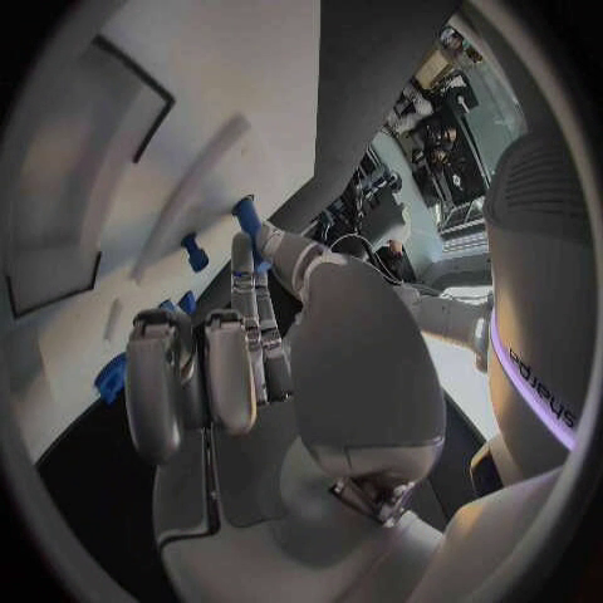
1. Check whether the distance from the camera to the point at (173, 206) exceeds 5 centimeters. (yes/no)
yes
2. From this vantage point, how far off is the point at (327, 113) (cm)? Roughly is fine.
about 11 centimeters
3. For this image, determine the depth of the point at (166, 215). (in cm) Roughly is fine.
about 7 centimeters
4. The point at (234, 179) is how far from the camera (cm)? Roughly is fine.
about 10 centimeters
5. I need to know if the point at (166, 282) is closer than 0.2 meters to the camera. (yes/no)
yes
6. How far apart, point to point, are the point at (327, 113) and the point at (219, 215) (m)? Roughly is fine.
about 0.11 meters
